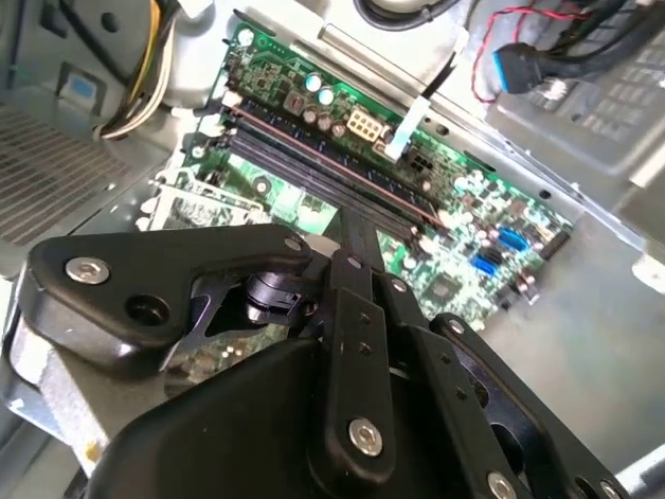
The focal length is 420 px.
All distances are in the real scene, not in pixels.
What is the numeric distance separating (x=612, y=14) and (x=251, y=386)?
0.20 meters

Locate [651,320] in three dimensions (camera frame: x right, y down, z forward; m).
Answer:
(0.161, 0.036, 0.209)

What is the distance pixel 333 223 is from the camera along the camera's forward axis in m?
0.15

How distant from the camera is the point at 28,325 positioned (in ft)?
0.22

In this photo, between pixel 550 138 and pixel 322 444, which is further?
pixel 550 138

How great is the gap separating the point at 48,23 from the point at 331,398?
0.904 feet

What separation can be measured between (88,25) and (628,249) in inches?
13.12

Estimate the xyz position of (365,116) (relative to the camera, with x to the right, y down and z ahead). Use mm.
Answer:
(19, -75, 236)

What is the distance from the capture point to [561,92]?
0.18m

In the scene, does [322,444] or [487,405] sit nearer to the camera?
[322,444]

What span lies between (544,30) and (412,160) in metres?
0.10

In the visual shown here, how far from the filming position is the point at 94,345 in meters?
0.06

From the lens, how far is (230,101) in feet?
0.73

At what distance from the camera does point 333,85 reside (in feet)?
0.78

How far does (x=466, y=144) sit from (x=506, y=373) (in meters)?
0.19

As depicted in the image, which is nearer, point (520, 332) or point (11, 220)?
point (11, 220)

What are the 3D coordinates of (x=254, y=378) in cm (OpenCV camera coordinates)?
(-1.3, 2.2, 7.3)

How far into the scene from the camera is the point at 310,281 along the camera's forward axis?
0.11 meters

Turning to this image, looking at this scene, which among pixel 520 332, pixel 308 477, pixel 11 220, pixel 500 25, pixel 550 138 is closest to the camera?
pixel 308 477

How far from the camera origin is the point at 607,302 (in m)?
0.24

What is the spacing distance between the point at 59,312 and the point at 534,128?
0.669 ft

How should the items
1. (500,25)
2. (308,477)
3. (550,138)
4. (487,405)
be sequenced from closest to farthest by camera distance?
(308,477) → (487,405) → (550,138) → (500,25)

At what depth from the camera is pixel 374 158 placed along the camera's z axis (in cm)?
25.9
